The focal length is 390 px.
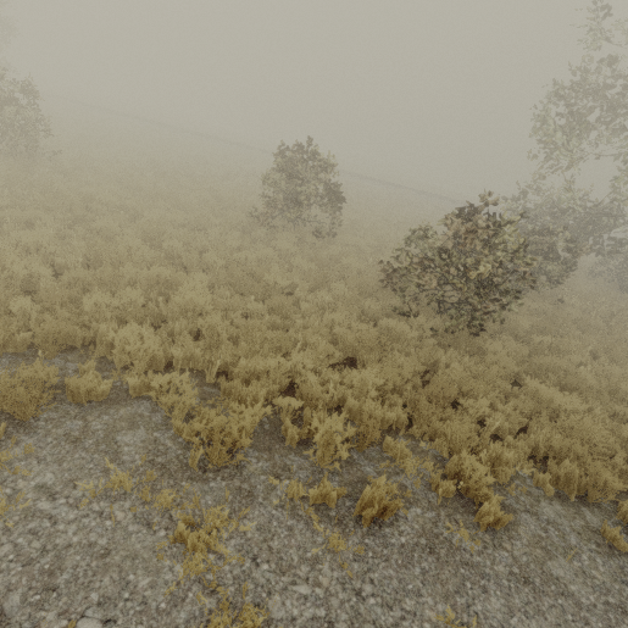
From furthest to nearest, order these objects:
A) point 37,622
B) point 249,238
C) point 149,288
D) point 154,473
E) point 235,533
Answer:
point 249,238 → point 149,288 → point 154,473 → point 235,533 → point 37,622

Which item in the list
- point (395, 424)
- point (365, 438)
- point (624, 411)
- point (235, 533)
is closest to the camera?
point (235, 533)

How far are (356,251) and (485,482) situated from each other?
975 centimetres

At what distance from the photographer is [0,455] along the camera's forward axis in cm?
363

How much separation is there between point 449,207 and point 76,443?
108 feet

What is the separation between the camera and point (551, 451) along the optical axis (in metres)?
5.94

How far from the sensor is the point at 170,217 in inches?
447

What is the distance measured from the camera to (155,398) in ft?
16.0

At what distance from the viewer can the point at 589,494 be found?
541cm

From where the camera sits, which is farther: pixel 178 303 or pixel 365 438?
pixel 178 303

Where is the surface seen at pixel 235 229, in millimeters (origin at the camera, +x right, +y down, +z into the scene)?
(-2457, -2622, 12202)

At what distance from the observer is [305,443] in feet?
16.6

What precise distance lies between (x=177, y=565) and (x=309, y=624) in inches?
48.1

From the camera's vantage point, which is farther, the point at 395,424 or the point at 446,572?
the point at 395,424

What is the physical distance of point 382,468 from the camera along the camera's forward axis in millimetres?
4974

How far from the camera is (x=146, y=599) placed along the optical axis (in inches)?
119

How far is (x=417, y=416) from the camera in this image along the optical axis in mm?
6048

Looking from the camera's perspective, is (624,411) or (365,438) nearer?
(365,438)

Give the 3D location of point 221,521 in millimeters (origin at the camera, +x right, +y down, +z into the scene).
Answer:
(-905, 2019, 3718)

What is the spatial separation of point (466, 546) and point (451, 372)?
3.71 metres
